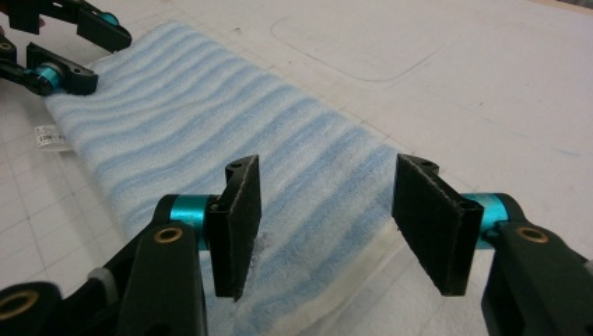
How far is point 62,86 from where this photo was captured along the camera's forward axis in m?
0.208

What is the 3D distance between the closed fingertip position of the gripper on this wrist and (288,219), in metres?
0.046

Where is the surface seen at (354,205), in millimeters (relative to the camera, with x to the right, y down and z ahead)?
(29, 19, 152)

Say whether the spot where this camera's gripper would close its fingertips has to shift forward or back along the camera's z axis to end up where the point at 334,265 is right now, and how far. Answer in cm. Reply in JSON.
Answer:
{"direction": "forward", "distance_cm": 2.6}

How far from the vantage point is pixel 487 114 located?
0.203m

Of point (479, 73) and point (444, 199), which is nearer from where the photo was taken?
point (444, 199)

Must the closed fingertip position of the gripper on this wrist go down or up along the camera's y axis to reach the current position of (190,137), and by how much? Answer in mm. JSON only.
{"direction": "up", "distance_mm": 25}

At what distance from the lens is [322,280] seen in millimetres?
135

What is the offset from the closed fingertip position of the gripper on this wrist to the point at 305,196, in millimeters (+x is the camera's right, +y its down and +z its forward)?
(-4, 9, 46)

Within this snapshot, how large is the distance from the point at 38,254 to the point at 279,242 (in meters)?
0.122

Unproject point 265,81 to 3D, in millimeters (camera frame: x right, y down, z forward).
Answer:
(-22, -60, 214)

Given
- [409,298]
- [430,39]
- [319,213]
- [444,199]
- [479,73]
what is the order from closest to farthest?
[444,199]
[409,298]
[319,213]
[479,73]
[430,39]

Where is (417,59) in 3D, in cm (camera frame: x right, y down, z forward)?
(10.0, -8.9, 24.9)

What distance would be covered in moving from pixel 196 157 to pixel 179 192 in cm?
2.6

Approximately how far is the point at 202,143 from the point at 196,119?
2.3 centimetres

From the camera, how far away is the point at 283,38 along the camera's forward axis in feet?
0.929

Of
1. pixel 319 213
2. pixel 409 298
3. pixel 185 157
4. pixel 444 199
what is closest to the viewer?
pixel 444 199

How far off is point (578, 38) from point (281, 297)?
32.2 cm

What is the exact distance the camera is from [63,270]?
0.478 feet

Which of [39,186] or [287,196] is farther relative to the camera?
[39,186]

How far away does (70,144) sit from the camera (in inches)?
7.52

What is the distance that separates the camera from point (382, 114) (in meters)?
0.208

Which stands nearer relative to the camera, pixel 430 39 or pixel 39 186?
pixel 39 186

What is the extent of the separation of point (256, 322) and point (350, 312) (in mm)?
39

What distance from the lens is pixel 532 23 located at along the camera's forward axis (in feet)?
0.915

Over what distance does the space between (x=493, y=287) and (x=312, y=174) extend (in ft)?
0.349

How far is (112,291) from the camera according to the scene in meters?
0.062
